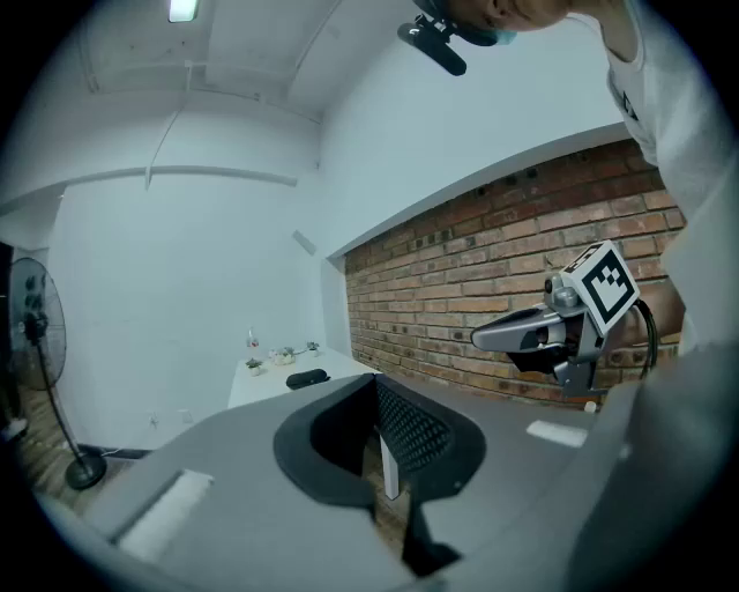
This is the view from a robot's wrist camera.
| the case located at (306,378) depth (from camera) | 60 centimetres. |
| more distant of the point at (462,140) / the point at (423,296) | The point at (423,296). |
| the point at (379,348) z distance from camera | 104 centimetres. |
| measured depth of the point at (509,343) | 14 centimetres. |
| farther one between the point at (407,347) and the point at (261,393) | The point at (407,347). |
